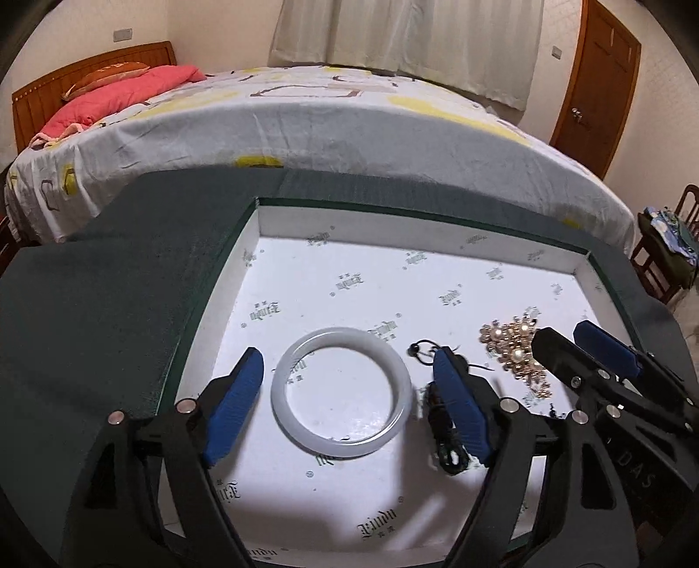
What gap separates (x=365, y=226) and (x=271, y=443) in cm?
15.6

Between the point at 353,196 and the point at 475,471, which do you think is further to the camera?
the point at 353,196

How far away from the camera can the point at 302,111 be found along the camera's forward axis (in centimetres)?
32.8

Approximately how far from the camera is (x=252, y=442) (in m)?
0.106

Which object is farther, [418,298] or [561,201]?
[561,201]

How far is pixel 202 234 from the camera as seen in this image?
0.208 metres

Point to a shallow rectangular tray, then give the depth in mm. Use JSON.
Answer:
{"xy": [420, 227], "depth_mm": 197}

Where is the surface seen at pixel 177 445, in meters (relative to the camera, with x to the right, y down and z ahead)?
(-0.046, 0.044, 0.052)

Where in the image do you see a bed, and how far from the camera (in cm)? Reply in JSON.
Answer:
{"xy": [350, 127], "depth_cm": 33.5}

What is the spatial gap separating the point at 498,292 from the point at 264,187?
27.1cm

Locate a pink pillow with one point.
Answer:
[118, 98]

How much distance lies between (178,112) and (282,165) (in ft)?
0.788

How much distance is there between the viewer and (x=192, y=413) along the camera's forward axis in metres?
0.065

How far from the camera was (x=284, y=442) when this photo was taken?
10.8 centimetres

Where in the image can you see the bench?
(101, 315)

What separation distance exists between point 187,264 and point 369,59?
1664 mm

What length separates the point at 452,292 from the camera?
18.4 cm

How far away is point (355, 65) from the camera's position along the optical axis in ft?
4.002

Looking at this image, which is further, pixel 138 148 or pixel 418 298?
pixel 138 148

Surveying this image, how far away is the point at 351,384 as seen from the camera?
5.23 inches

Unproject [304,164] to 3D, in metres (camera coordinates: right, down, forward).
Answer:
(-0.065, -0.170, 0.360)
